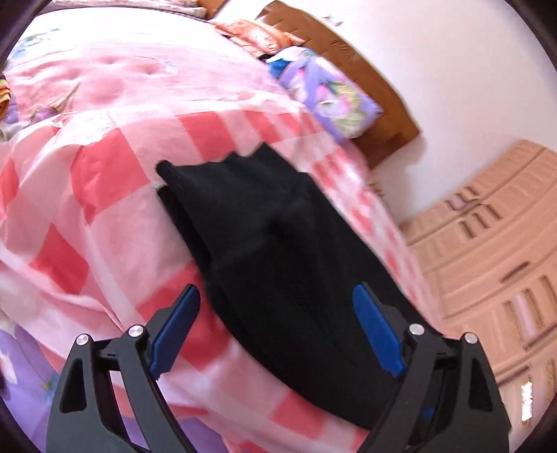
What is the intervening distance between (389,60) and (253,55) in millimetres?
1136

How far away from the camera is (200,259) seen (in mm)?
119

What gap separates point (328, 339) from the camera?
143mm

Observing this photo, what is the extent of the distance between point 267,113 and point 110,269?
286 mm

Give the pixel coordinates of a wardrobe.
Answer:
(487, 244)

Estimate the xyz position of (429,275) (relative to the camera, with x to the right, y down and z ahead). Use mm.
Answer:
(957, 287, 1086)

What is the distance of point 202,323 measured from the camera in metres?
0.11

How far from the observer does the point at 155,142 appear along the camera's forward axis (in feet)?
0.42

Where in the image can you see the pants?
(278, 225)

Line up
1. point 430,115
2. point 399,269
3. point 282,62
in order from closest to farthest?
point 399,269, point 282,62, point 430,115

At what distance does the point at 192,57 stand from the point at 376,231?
683mm

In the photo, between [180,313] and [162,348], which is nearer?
[162,348]

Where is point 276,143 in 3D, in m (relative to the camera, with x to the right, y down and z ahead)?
(-0.001, -0.113, 0.265)

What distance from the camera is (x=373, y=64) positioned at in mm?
1262

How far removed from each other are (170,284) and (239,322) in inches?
1.78

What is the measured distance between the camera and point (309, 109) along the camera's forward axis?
1.03 metres

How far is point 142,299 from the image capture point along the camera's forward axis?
0.09 meters

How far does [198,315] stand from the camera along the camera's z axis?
0.11 meters

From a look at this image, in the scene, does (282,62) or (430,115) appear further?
(430,115)
